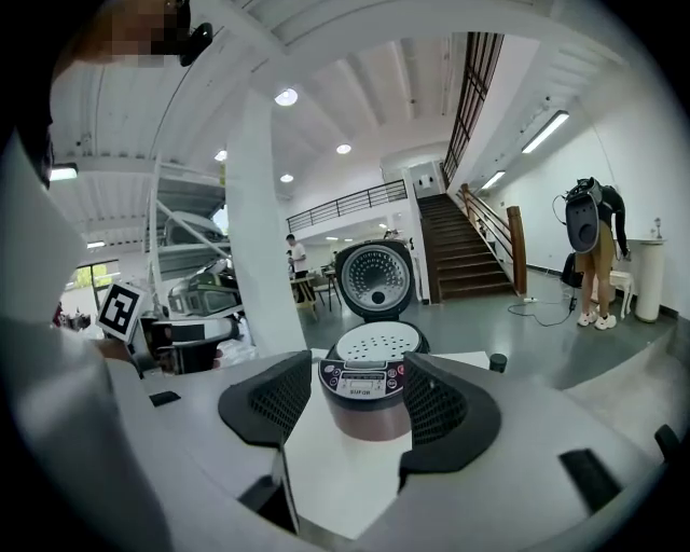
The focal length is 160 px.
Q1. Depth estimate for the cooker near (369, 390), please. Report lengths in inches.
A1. about 9.5 inches

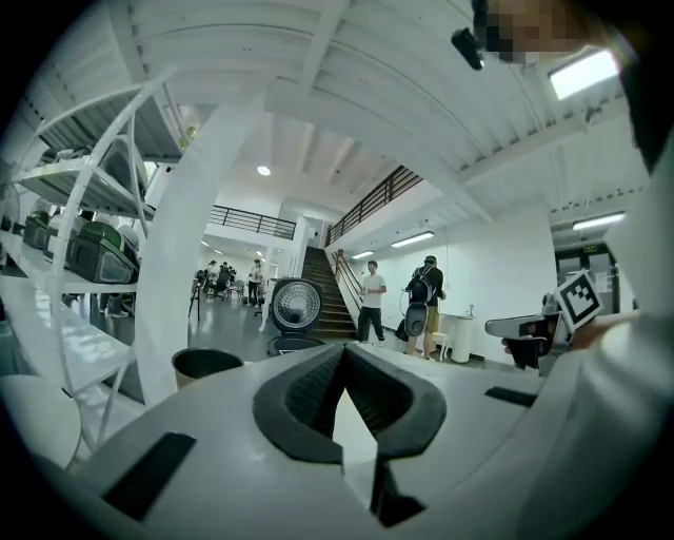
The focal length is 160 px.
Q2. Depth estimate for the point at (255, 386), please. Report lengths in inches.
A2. about 2.1 inches

